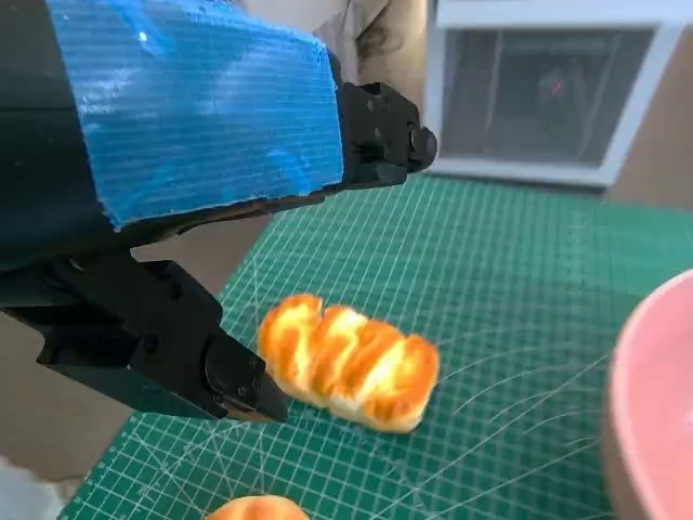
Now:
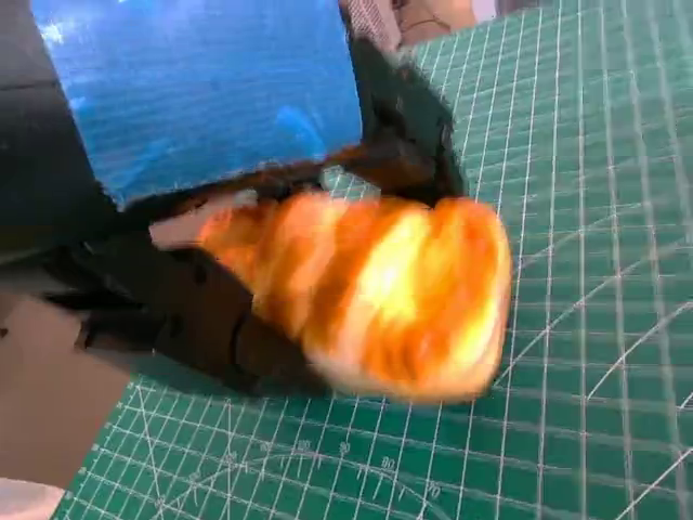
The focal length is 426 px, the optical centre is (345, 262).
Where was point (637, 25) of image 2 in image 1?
[520, 226]
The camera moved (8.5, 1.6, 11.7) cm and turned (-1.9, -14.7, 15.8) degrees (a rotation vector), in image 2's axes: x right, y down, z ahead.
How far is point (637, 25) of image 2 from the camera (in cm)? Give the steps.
Same point in image 1: (520, 226)
Lens distortion: small
Without the rotation = (520, 226) rotated by (1.9, 14.7, -15.8) degrees = (644, 135)
Parallax in y = 135 - 25 = 110 px
Pixels from centre = 135 - 262 = -127 px
Depth = (focal length × move down - pixels from centre × move ahead) / parallax = (426 × 1.6 - (-127) × 11.7) / 110 = (681.6 - (-1485.9)) / 110 = 2167.5 / 110 = 19.7 cm
